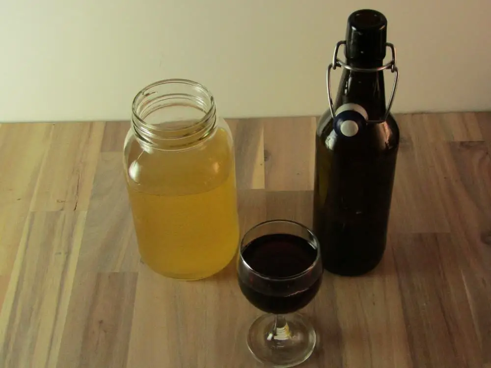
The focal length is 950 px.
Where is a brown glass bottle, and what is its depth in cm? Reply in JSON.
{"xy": [357, 154], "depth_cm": 75.1}
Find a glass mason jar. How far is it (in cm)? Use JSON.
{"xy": [181, 180], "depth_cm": 79.1}
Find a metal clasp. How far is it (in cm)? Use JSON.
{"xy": [362, 70], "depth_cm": 71.9}
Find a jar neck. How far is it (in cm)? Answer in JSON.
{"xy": [174, 114], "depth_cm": 83.3}
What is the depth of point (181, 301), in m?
0.820
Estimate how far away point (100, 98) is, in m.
1.009
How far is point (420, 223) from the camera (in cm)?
87.6
